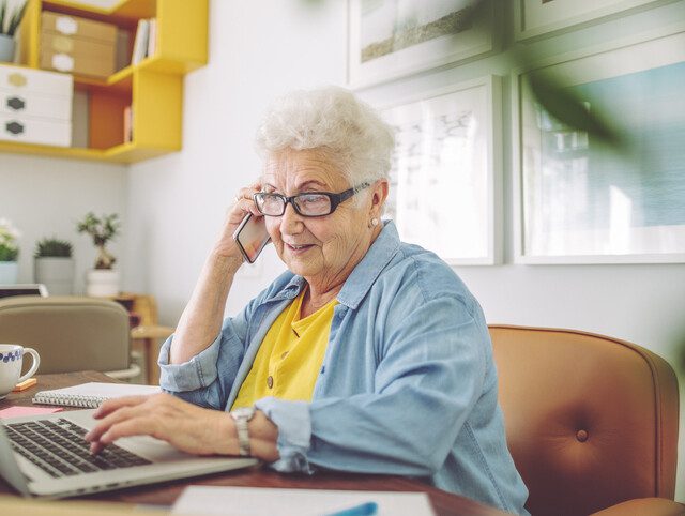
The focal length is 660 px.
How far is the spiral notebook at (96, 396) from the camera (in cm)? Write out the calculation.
Edges: (38, 392), (160, 392)
True size ≈ 22.2 cm
Size in the image = 160 - 38 = 122 px
Distance from the camera = focal length × true size / size in the image = 660 × 22.2 / 122 = 120.1 cm
